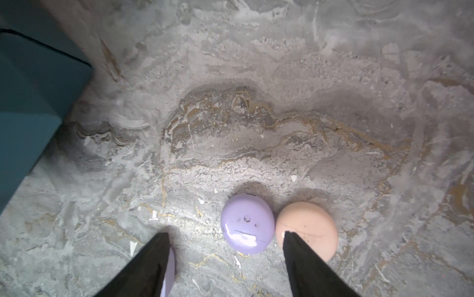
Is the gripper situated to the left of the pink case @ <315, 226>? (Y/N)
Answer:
Y
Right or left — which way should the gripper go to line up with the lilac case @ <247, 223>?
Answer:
right
